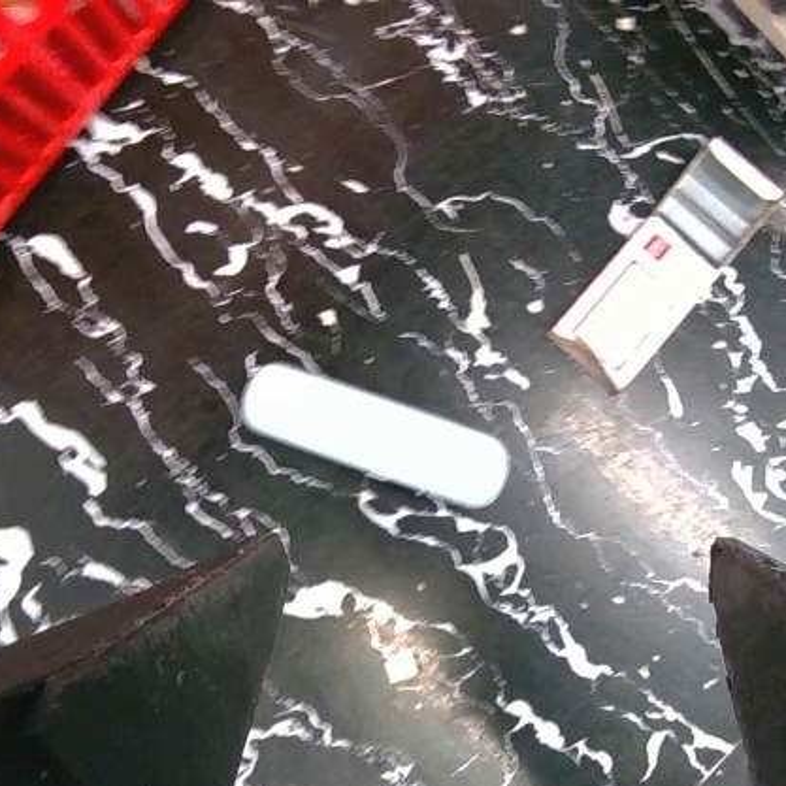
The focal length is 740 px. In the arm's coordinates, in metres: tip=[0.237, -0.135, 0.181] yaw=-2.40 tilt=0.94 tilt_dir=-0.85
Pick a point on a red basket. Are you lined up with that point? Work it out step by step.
Red basket: pixel (2, 80)
Where the gripper would land if it went straight down: (485, 533)
Error right in the image ≈ -0.172 m
Error up in the image ≈ 0.157 m
Image right, in the arm's axes = (cos(yaw), sin(yaw)) = (cos(-2.40), sin(-2.40)) = (-0.737, -0.675)
Image up, in the arm's axes = (-sin(yaw), cos(yaw)) = (0.675, -0.737)
Move = error right * image right + error up * image up = -0.172 * (-0.737, -0.675) + 0.157 * (0.675, -0.737) = (0.233, 0.000) m
New position = tip + move = (0.237, -0.135) + (0.233, 0.000) = (0.470, -0.135) m
Length of the move = sqrt(0.233^2 + 0.000^2) = 0.233 m
Lined up (within 0.02 m)? 0.233 >= 0.02, so no
